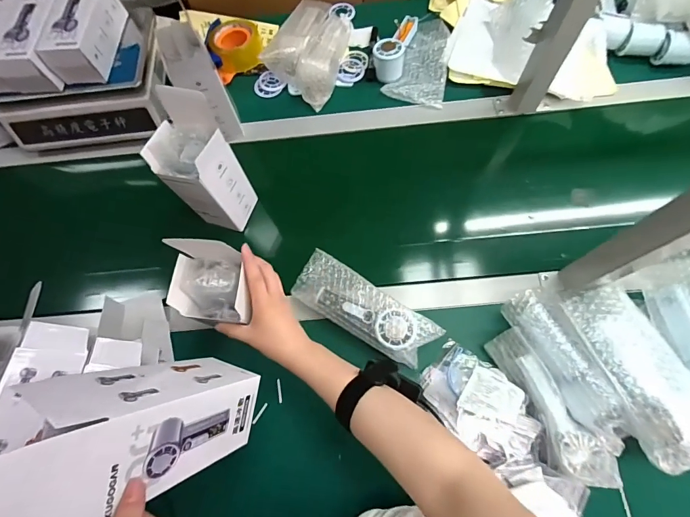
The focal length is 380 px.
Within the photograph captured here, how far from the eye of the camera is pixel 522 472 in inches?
18.47

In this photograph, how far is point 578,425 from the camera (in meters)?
0.472

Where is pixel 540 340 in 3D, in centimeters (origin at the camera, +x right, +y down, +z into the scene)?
(25.7, 10.6, 50.1)

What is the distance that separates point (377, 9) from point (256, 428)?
843 millimetres

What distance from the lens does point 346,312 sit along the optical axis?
542mm

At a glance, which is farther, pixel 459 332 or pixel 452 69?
pixel 452 69

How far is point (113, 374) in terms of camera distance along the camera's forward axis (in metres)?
0.317

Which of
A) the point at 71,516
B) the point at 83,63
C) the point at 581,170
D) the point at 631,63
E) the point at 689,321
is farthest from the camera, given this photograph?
the point at 581,170

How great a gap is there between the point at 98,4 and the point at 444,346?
779 millimetres

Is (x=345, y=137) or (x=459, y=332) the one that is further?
(x=345, y=137)

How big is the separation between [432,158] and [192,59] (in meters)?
0.479

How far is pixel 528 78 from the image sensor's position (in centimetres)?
63.4

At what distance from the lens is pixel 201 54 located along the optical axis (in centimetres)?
53.9

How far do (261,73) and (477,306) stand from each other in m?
0.599

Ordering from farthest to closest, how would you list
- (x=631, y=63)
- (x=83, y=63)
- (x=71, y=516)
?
(x=631, y=63)
(x=83, y=63)
(x=71, y=516)

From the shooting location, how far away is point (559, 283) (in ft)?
1.890

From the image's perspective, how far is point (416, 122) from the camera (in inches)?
28.03

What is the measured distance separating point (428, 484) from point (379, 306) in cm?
24.3

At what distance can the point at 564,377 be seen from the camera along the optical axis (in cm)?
48.2

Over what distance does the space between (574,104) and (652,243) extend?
1.276ft

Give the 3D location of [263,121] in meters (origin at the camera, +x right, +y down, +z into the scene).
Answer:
(-0.157, -0.265, 0.717)

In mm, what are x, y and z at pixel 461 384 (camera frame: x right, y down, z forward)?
(162, 173, 532)

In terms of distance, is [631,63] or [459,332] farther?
[631,63]
